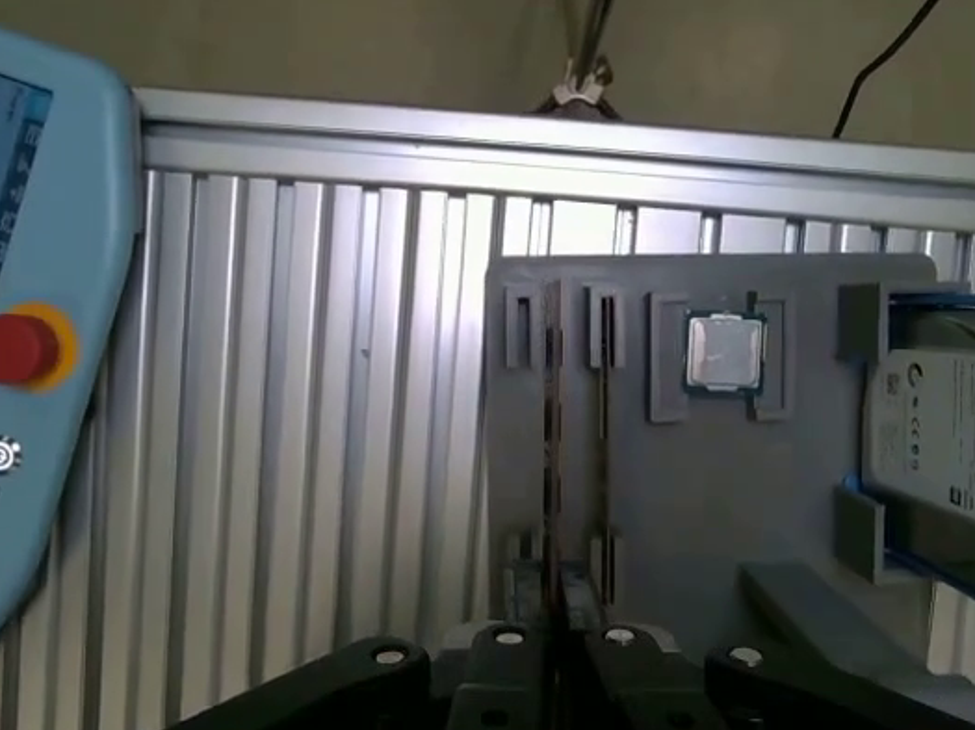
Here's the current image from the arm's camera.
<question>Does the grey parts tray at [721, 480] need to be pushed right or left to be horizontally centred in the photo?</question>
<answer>left</answer>
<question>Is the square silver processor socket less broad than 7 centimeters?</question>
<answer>yes</answer>
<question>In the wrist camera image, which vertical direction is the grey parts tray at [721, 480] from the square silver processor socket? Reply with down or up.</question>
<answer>down</answer>
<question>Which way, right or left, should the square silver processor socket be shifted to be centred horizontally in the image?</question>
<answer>left</answer>
